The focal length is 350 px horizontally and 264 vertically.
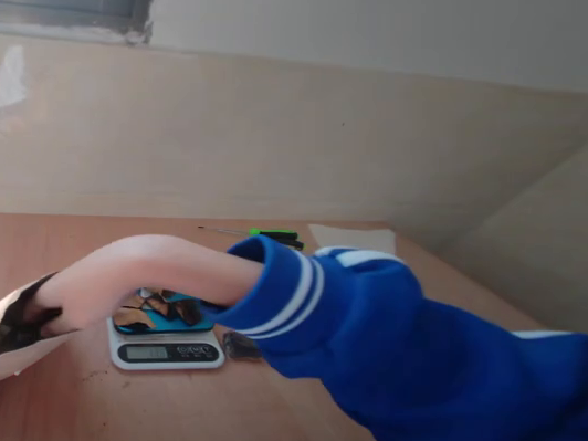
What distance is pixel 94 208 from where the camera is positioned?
579 millimetres

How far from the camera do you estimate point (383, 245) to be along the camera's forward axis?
87.8 cm

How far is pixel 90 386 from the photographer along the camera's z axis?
1.047 feet

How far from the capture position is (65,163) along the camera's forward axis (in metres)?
0.562

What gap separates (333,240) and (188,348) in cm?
49.9

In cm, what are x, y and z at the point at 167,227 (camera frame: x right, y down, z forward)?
(-21.3, 1.6, 66.1)

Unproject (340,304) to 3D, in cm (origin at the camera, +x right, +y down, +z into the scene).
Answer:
(2.0, 5.2, 19.5)

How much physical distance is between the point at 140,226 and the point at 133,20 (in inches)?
16.16

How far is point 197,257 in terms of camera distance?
0.187 meters

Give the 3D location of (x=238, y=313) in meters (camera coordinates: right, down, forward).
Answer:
(-0.022, 0.059, 0.178)

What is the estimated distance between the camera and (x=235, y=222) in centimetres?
72.6

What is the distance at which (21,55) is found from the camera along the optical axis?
0.923 m

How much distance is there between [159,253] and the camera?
0.177 metres

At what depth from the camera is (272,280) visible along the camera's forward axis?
18.4cm

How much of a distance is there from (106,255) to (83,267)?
0.83 inches
